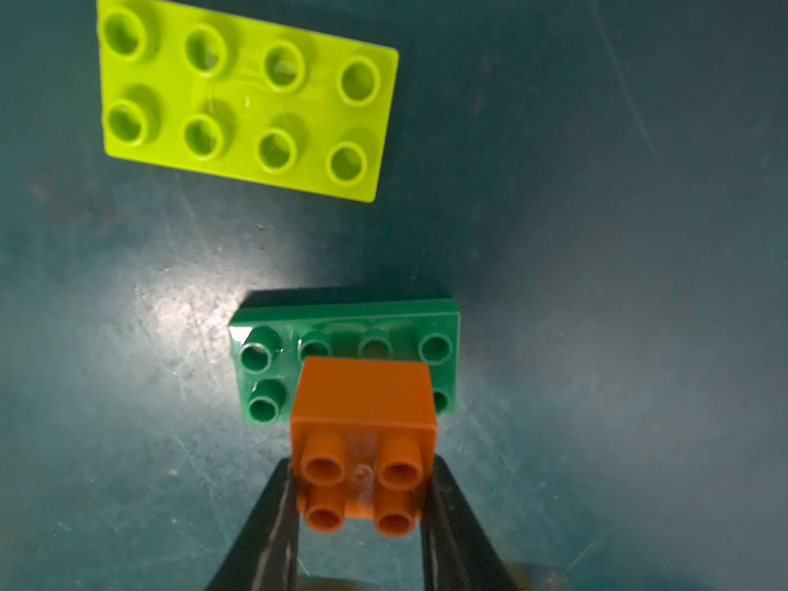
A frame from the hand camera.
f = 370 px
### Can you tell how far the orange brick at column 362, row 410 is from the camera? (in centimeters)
Approximately 7.9 centimeters.

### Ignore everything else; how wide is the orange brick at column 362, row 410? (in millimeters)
31 millimeters, roughly.

